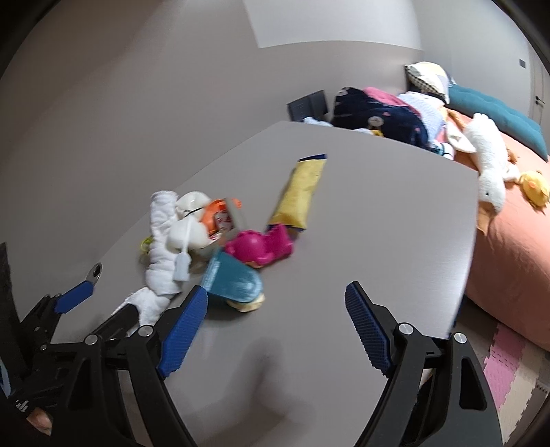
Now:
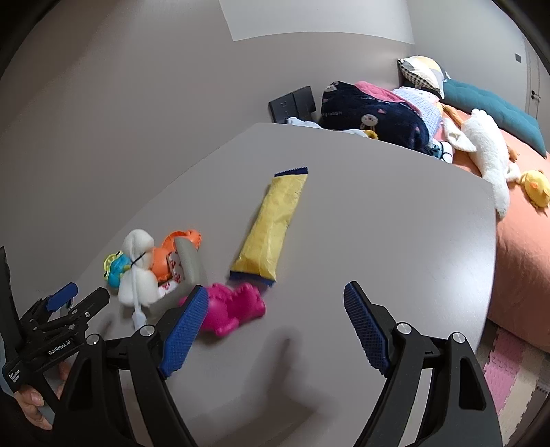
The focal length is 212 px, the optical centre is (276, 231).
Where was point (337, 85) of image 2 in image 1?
[348, 89]
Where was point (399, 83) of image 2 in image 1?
[406, 88]
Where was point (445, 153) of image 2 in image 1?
[446, 153]
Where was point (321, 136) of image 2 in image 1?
[335, 133]
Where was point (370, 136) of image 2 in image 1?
[376, 134]
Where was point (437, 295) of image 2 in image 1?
[426, 243]
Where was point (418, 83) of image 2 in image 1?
[424, 88]
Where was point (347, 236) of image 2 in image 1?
[356, 202]
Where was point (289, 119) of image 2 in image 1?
[306, 119]
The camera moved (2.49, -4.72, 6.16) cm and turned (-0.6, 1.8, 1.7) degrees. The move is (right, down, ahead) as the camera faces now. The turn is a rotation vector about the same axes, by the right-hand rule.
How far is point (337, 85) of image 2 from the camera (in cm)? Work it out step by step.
In image 1: (348, 89)
Lens distortion: too large to triangulate
Estimated depth ~ 46.1 cm
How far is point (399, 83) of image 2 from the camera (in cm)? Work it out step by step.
In image 1: (406, 88)
Lens distortion: too large to triangulate
Estimated depth ~ 110.9 cm
